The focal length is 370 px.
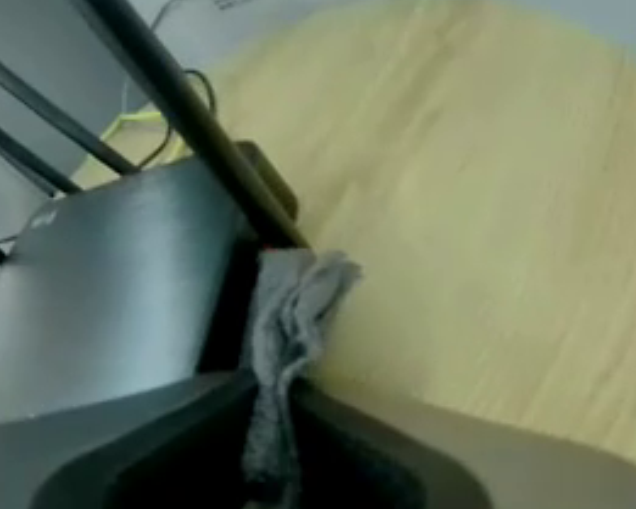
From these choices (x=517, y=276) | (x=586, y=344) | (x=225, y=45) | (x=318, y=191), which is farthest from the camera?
(x=225, y=45)

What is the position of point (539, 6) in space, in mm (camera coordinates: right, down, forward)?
(233, -238, 293)

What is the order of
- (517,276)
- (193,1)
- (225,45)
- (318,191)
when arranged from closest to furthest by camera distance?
(517,276) → (318,191) → (193,1) → (225,45)

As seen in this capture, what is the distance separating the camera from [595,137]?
0.473 feet

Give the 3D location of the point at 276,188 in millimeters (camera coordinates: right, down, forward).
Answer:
(-21, -33, 182)

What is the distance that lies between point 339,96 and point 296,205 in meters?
0.098

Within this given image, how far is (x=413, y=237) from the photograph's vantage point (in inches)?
6.41

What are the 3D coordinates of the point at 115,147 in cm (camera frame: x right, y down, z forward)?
(-23.6, -12.0, 37.6)

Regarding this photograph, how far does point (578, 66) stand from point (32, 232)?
0.395 metres

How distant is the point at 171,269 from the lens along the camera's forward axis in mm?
149

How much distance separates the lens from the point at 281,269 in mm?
131

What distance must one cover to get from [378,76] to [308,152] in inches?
3.02

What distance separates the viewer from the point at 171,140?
31.2cm

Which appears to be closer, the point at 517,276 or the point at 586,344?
the point at 586,344

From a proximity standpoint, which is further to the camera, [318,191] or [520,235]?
[318,191]

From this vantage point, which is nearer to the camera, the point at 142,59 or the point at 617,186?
the point at 142,59

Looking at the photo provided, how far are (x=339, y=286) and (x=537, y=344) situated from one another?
7.2 centimetres

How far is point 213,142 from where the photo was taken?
0.336ft

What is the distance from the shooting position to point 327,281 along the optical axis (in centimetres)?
12.7

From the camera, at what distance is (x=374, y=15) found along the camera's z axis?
286 mm

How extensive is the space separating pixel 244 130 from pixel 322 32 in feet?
0.442

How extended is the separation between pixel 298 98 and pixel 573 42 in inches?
7.54

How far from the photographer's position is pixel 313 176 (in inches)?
8.28
